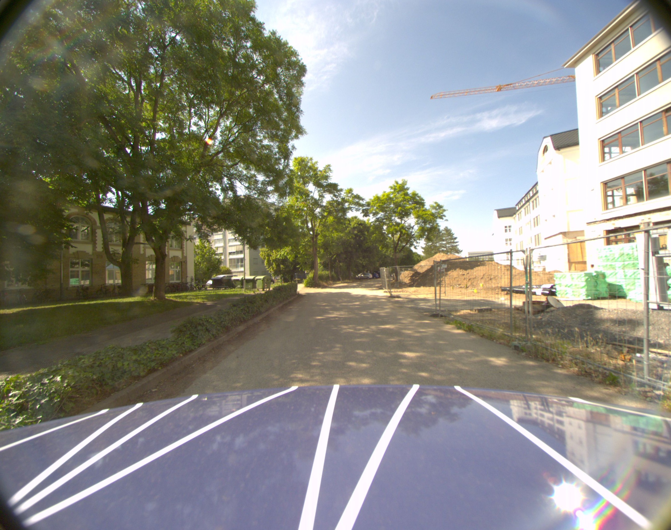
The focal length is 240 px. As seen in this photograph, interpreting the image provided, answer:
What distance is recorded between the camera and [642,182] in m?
17.9

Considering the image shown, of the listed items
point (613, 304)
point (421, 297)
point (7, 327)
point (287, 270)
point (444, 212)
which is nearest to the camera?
point (7, 327)

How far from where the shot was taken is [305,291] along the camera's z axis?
22.3 meters

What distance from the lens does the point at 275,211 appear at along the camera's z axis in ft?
38.9

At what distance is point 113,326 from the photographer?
752 cm

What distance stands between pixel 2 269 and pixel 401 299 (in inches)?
696

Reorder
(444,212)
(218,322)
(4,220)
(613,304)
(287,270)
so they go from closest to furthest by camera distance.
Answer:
1. (218,322)
2. (4,220)
3. (613,304)
4. (444,212)
5. (287,270)

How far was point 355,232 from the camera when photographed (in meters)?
36.2

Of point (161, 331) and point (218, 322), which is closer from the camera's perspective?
point (218, 322)

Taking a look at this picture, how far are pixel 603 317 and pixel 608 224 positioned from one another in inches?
881

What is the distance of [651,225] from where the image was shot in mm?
17412

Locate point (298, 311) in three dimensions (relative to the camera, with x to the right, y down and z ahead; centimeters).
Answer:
(-175, 201, 1078)

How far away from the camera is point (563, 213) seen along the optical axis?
3098cm

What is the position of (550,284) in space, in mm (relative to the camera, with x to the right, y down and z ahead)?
(13113, 1041, 14456)

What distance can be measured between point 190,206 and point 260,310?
13.3 ft

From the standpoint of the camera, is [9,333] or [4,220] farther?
[4,220]

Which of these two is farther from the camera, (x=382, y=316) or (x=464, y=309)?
(x=464, y=309)

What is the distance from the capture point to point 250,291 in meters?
20.5

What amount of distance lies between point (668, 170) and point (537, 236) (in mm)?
40885

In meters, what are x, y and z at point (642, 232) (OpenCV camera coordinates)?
(23.19, -2.70, 17.89)

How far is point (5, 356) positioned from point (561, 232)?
46.0m

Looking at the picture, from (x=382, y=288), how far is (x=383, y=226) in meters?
10.4

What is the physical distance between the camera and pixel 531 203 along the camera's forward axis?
53685 mm
